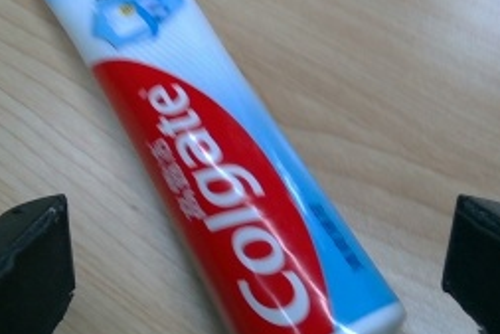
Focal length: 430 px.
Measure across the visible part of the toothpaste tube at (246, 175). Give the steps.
Physical size ~ 3.5 cm
Opposite edges: (172, 217), (291, 151)
Apparent size = sqrt((291 - 172)**2 + (217 - 151)**2) = 136 px
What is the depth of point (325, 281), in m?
0.091
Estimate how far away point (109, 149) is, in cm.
14.7
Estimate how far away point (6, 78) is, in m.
0.163
